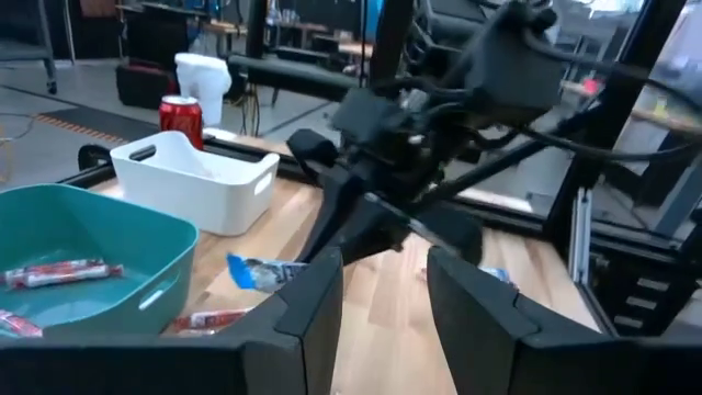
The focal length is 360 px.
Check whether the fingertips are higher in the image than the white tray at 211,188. No
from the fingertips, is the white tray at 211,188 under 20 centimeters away No
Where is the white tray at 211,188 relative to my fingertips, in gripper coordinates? 18.6 centimeters to the left / 7.8 centimeters down / 31.5 centimeters forward
